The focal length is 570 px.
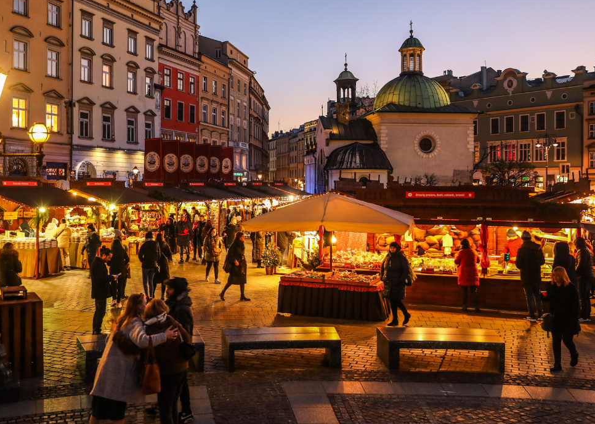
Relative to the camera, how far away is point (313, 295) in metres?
12.2

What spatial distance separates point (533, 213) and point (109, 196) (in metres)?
14.0

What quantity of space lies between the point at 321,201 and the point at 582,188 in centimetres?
1096

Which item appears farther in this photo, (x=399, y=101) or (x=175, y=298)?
(x=399, y=101)

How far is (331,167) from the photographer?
50407 mm

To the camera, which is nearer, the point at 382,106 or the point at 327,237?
the point at 327,237

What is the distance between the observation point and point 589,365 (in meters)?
8.85

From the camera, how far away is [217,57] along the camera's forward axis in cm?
5673

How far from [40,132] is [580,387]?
8.81 meters

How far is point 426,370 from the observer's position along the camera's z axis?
340 inches

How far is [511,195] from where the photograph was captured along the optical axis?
14175mm

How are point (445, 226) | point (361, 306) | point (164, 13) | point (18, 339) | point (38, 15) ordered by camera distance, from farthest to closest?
point (164, 13) > point (38, 15) > point (445, 226) > point (361, 306) > point (18, 339)

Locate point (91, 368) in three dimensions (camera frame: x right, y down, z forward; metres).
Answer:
(-2.73, 2.08, 7.45)

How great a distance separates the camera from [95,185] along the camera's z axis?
21028 millimetres

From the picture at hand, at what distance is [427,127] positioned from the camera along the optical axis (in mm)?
50705

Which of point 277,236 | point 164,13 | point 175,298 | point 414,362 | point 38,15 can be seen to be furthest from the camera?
point 164,13

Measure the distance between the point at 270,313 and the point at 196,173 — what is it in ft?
58.6

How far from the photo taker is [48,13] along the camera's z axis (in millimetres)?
30802

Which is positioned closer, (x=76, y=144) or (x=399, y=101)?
(x=76, y=144)

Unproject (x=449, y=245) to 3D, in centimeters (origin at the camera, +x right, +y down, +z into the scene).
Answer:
(402, 88, 1501)

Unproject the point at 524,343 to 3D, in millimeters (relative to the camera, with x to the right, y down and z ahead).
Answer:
(4051, 2354, 10139)

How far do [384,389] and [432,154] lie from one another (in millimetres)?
45436

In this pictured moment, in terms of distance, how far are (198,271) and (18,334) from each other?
11.1 metres
